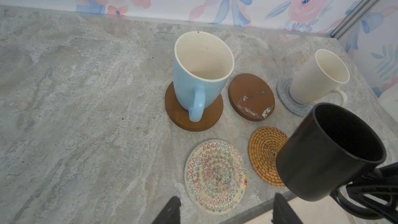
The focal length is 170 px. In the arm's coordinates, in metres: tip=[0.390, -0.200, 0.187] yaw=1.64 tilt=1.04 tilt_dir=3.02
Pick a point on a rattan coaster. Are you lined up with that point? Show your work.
Rattan coaster: pixel (265, 155)
Where the gripper would land, going straight down: (185, 214)
Gap right in the picture: about 0.137 m
Gap up in the picture: about 0.088 m
Picture right, in the arm's axes = (cos(yaw), sin(yaw)) = (cos(1.64), sin(1.64)) = (-0.069, 0.998)
Picture up, in the arm's axes = (-sin(yaw), cos(yaw)) = (-0.998, -0.069)
Move = gap right * picture right + gap up * picture up = 0.137 * (-0.069, 0.998) + 0.088 * (-0.998, -0.069) = (-0.097, 0.131) m
New position = tip + move = (0.390, -0.200) + (-0.097, 0.131) = (0.293, -0.069) m
Length of the move = sqrt((-0.097)^2 + 0.131^2) = 0.163 m
Lined up (within 0.02 m)? 0.163 >= 0.02, so no
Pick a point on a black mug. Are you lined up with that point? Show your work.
Black mug: pixel (329, 152)
Where the gripper would land, going straight down: (185, 214)
Gap right in the picture: about 0.124 m
Gap up in the picture: about 0.047 m
Picture right, in the arm's axes = (cos(yaw), sin(yaw)) = (cos(1.64), sin(1.64)) = (-0.069, 0.998)
Picture up, in the arm's axes = (-sin(yaw), cos(yaw)) = (-0.998, -0.069)
Move = gap right * picture right + gap up * picture up = 0.124 * (-0.069, 0.998) + 0.047 * (-0.998, -0.069) = (-0.055, 0.121) m
New position = tip + move = (0.390, -0.200) + (-0.055, 0.121) = (0.335, -0.079) m
Length of the move = sqrt((-0.055)^2 + 0.121^2) = 0.133 m
Lined up (within 0.02 m)? 0.133 >= 0.02, so no
